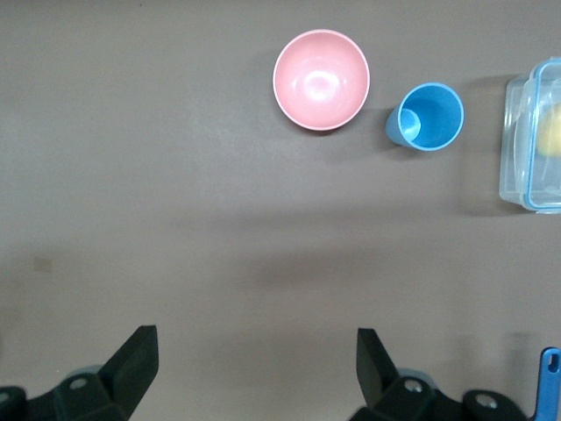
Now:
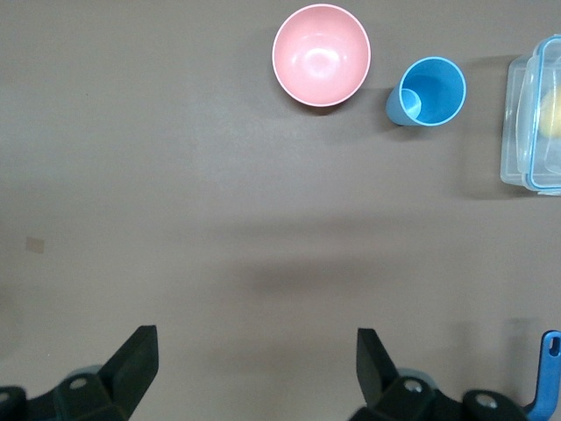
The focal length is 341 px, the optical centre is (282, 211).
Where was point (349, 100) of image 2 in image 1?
[349, 122]
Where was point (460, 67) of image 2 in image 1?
[458, 91]
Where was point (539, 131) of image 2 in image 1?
[537, 151]
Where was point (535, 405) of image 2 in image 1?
[535, 420]
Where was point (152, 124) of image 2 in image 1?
[156, 146]
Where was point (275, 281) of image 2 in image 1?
[278, 299]
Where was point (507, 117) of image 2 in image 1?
[506, 136]
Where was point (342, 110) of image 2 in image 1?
[342, 131]
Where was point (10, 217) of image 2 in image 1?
[19, 239]
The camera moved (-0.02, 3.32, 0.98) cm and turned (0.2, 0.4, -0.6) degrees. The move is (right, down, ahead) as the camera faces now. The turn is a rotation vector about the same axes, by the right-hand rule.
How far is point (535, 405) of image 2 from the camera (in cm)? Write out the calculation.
Match in image 1: (535, 420)
Lens distortion: small
Without the rotation = (535, 420) rotated by (-0.2, -0.4, 0.6) degrees = (530, 423)
Parallax in y = 423 - 405 = 18 px
Pixels from centre = 423 - 211 = 212 px
Depth = (focal length * move down - pixels from centre * move ahead) / parallax = (341 * 3.32 - 212 * 0.98) / 18 = (1132.12 - 207.76) / 18 = 924.36 / 18 = 51.4 cm
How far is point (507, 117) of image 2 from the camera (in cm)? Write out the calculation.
Match in image 1: (506, 136)
Lens distortion: small
Without the rotation = (506, 136) rotated by (-0.2, -0.4, 0.6) degrees = (503, 140)
Parallax in y = 140 - 117 = 23 px
Pixels from centre = 140 - 211 = -71 px
Depth = (focal length * move down - pixels from centre * move ahead) / parallax = (341 * 3.32 - (-71) * 0.98) / 23 = (1132.12 - (-69.58)) / 23 = 1201.7 / 23 = 52.2 cm
